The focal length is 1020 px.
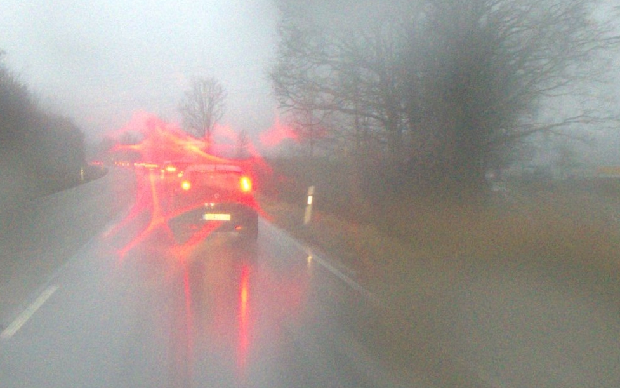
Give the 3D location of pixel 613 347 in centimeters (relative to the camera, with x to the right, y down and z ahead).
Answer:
(250, 121, 885)

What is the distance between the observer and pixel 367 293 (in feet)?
42.8

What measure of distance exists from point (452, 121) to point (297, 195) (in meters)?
31.6

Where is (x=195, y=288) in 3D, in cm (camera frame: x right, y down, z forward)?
(-211, 166, 1876)

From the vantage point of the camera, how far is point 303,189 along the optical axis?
81.4ft

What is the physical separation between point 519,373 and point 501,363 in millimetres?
515

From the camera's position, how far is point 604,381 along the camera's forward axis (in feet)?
24.6

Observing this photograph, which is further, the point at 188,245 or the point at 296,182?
the point at 296,182

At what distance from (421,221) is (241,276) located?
96.5 feet

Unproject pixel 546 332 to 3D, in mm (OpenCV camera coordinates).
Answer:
(2117, 1181, 9541)

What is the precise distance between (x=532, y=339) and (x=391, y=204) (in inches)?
1524

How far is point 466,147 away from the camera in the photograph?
57773 millimetres

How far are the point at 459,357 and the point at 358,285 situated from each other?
4546mm

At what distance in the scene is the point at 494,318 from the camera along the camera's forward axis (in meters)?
10.1

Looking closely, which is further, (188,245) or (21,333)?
(188,245)

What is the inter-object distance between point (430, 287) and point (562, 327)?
3426mm

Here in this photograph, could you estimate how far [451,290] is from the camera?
1261 cm

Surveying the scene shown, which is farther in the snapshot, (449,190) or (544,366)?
(449,190)

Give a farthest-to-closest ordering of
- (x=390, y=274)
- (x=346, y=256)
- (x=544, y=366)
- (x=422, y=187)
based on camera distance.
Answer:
(x=422, y=187), (x=346, y=256), (x=390, y=274), (x=544, y=366)

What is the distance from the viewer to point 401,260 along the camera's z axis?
1534 cm

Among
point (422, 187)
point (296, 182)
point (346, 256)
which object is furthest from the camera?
point (422, 187)

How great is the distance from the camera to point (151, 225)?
60.8ft

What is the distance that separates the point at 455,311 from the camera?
1089 cm
